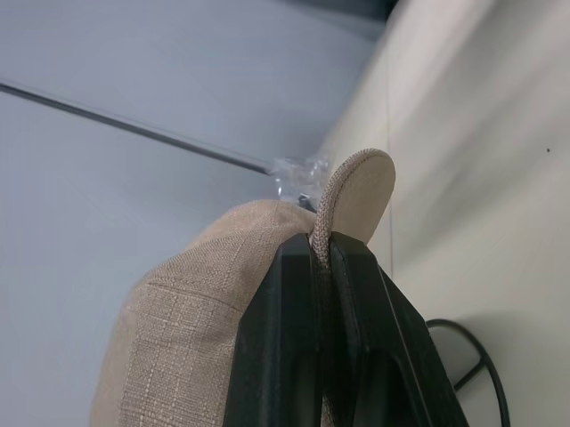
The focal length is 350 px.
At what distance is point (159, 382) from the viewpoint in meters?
0.089

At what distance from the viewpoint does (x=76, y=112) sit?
93.9cm

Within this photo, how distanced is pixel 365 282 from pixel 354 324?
0.010 metres

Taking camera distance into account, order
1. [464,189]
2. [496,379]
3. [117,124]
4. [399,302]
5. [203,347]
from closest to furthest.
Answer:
[399,302]
[203,347]
[496,379]
[464,189]
[117,124]

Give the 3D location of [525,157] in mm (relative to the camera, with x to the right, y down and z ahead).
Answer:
(152, -36, 221)

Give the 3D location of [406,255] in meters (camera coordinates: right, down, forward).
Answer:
(0.114, 0.039, 0.330)

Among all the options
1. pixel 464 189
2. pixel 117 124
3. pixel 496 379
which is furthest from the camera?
pixel 117 124

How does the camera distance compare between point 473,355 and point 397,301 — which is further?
point 473,355

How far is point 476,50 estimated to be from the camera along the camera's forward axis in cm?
31.6

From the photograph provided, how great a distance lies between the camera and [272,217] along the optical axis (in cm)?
13.7

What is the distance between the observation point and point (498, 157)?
0.804 ft

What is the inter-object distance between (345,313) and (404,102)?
17.27 inches

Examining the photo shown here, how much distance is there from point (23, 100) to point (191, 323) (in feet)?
3.545

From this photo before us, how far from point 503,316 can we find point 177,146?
37.31 inches

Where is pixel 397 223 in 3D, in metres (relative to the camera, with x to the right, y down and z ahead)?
(0.117, 0.009, 0.367)

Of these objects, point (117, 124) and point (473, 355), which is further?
point (117, 124)

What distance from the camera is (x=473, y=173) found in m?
0.268

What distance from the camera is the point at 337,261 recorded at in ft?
0.257

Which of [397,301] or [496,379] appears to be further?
[496,379]

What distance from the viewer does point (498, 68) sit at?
276 millimetres

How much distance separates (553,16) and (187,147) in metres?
0.907

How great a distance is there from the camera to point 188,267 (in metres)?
0.109

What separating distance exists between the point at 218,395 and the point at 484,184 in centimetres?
24.0
